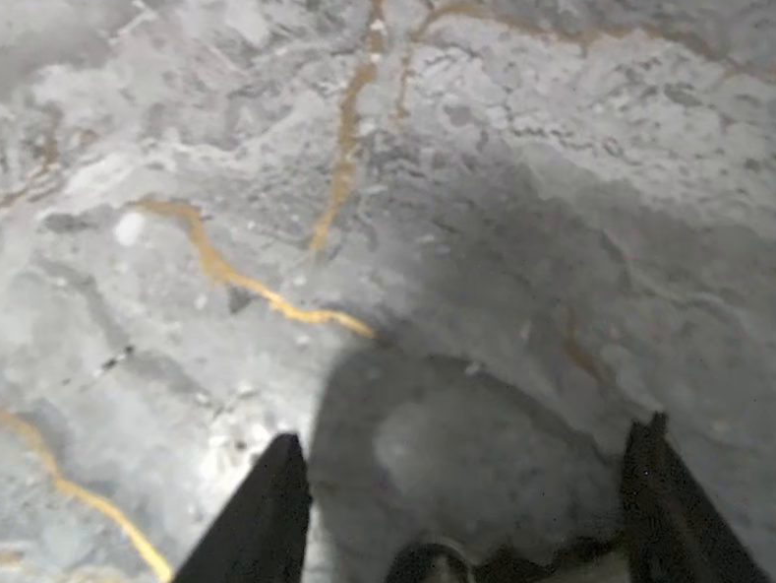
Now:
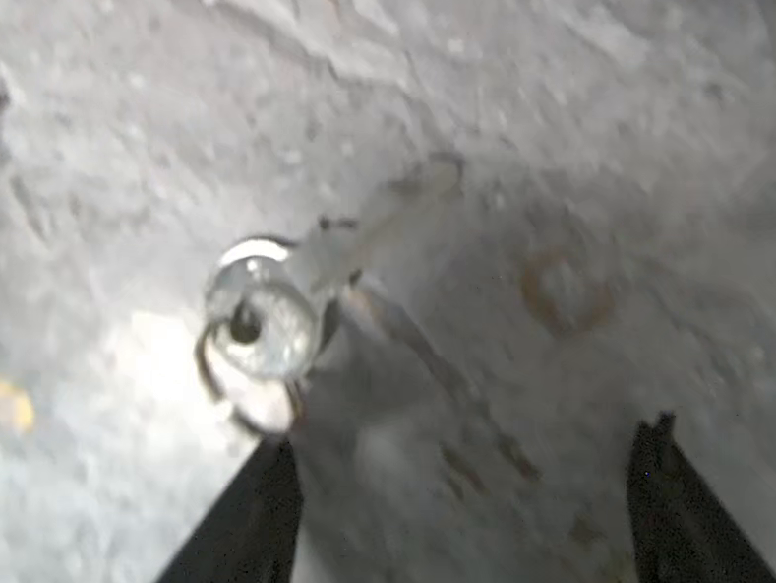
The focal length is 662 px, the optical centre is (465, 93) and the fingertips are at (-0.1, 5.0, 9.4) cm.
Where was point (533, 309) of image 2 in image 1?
out of view
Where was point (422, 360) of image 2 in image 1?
out of view
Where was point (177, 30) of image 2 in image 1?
[440, 401]
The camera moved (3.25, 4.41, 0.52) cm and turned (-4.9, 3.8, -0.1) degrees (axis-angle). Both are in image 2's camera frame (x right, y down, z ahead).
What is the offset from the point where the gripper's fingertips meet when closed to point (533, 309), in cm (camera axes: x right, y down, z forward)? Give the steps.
Same point in image 1: out of view, so can't triangulate
Depth ≈ 9.8 cm
Right of the camera ≈ 1.0 cm
Down from the camera ≈ 3.0 cm
Offset = (right, down, depth) - fingertips = (1.0, 3.0, 9.8) - (-0.1, 5.0, 9.4) = (1.1, -2.0, 0.4) cm
Would the fingertips close on that exact spot? maybe
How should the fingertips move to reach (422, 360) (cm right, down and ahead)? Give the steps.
Same point in image 1: out of view, so can't triangulate
Depth ≈ 9.9 cm
Right of the camera ≈ -0.6 cm
Down from the camera ≈ 3.7 cm
Offset = (right, down, depth) - fingertips = (-0.6, 3.7, 9.9) - (-0.1, 5.0, 9.4) = (-0.5, -1.3, 0.5) cm
Would the fingertips close on that exact spot? maybe
